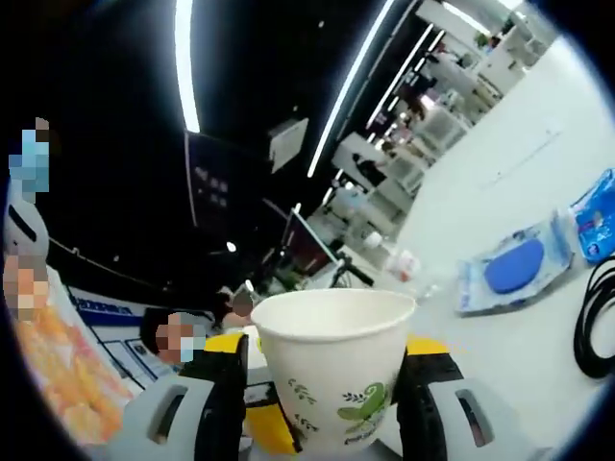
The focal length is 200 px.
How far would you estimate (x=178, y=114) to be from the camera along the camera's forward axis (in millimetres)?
1590

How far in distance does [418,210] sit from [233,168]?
0.74 metres

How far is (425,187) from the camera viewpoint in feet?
2.96

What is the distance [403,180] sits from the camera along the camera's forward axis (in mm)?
2693

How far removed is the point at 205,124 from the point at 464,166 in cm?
273.3

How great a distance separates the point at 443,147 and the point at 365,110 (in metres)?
2.82

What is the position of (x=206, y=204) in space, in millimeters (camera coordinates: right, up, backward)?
(-484, 155, -785)

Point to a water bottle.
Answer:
[404, 266]

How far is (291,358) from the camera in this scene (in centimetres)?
6.2

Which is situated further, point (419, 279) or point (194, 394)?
point (419, 279)

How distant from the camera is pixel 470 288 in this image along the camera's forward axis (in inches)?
9.89

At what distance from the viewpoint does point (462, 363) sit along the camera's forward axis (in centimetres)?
17.7

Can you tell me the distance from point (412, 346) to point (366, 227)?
4.53 metres

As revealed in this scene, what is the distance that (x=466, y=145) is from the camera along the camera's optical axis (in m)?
0.65

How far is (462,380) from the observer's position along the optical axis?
0.157 ft

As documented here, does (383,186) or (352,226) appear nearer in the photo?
(383,186)

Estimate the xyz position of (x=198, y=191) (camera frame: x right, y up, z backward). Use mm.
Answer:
(-498, 202, -735)
